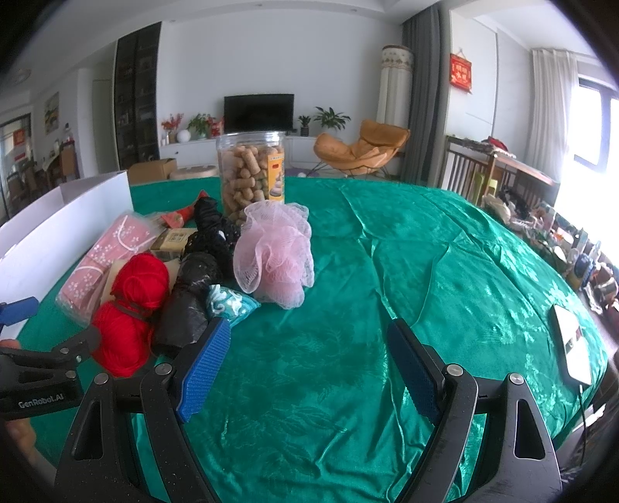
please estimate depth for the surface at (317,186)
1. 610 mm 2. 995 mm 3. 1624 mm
1
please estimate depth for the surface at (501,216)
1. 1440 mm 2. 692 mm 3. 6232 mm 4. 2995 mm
2
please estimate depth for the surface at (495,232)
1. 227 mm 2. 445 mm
2
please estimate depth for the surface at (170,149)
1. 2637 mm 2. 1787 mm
1
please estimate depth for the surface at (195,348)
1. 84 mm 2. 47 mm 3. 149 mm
1
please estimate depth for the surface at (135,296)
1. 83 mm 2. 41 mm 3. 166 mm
3
